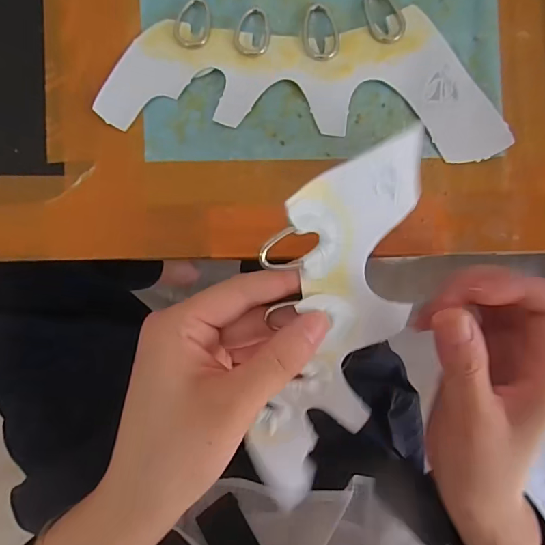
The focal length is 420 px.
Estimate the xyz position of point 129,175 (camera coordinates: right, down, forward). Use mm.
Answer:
(-77, -52, 227)

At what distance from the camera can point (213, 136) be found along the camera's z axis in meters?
0.231

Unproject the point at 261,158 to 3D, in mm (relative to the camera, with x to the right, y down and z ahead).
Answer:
(-6, -64, 235)

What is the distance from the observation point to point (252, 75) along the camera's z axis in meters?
0.229

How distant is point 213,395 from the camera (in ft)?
0.581

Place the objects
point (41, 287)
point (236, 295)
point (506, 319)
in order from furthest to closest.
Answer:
1. point (41, 287)
2. point (506, 319)
3. point (236, 295)

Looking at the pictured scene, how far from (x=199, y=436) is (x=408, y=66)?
220 millimetres

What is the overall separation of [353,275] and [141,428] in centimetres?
11.5

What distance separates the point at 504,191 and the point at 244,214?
0.494 ft

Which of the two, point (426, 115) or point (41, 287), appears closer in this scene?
point (426, 115)

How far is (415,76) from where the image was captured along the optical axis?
0.766 ft

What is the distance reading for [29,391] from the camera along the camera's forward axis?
1.514 ft

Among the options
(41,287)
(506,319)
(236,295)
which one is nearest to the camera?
(236,295)

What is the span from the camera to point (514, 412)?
0.624ft

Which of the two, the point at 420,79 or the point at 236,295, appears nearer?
the point at 236,295

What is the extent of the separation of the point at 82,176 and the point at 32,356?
12.67 inches

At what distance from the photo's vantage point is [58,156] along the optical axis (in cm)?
22.3

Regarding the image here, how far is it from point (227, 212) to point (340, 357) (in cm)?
9.8

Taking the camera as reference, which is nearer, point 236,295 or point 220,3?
point 236,295

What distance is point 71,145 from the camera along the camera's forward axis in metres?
0.223

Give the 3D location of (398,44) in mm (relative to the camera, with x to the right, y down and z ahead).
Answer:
(71, -128, 233)

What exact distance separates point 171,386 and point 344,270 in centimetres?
9.2

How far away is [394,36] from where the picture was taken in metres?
0.235
